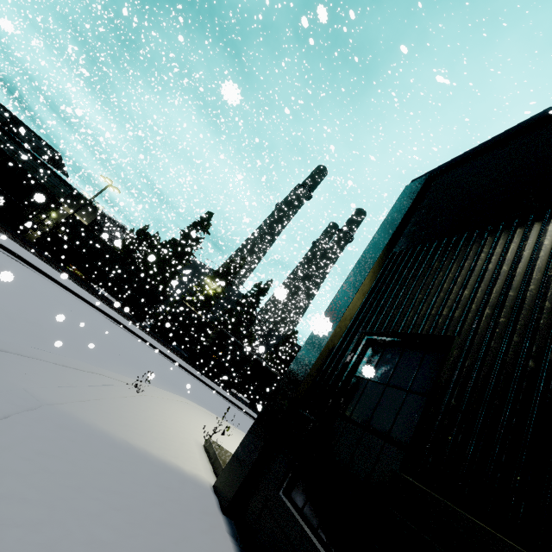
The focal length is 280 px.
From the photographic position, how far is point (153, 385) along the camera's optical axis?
964cm

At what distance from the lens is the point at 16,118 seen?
113 feet

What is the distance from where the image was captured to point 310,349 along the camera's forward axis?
5.02 m

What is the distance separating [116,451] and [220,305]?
141ft

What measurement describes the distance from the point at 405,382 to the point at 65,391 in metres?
4.45

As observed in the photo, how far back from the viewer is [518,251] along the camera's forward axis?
331 centimetres

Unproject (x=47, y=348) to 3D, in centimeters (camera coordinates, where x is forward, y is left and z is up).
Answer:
(571, 474, -149)

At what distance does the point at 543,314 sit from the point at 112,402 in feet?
19.3

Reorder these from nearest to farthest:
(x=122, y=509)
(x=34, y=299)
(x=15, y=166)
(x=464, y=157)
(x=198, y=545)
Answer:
1. (x=122, y=509)
2. (x=198, y=545)
3. (x=464, y=157)
4. (x=34, y=299)
5. (x=15, y=166)

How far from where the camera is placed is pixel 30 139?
3497cm

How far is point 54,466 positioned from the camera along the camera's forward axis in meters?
2.38

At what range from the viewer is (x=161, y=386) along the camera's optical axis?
33.9ft

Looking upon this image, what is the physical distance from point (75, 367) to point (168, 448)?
215cm

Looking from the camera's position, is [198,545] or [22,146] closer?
[198,545]

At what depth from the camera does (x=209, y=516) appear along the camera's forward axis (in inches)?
136

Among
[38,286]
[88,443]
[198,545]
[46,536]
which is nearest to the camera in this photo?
[46,536]

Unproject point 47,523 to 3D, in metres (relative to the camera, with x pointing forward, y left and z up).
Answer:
(1.87, 1.54, -1.67)

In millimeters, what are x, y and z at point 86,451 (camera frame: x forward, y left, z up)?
(2893, 1984, -1839)

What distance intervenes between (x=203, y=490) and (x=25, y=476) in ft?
8.70

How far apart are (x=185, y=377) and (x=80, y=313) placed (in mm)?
8665

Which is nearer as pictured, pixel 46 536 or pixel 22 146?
pixel 46 536

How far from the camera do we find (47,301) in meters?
9.80

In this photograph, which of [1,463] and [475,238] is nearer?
[1,463]
